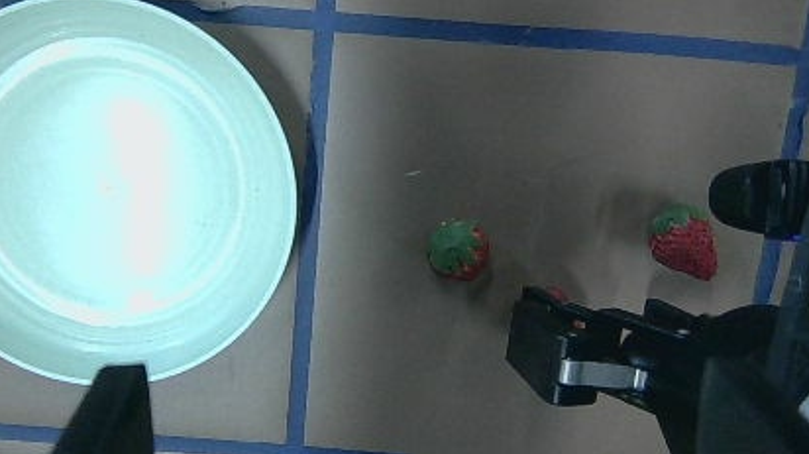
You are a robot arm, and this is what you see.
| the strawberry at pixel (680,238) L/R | Right. |
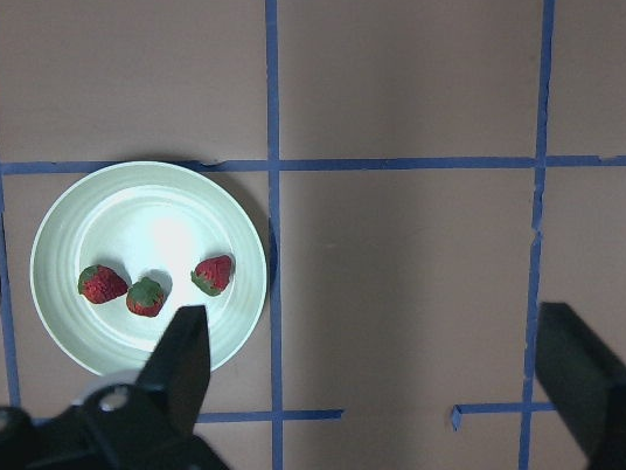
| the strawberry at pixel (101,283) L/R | Left. |
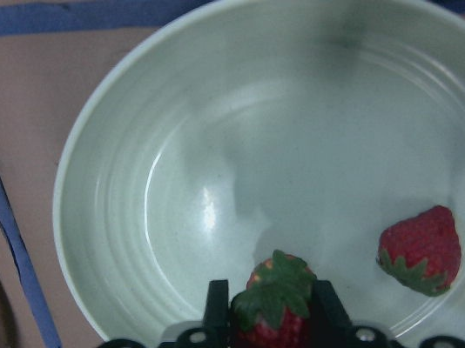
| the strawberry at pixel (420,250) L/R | Right. |
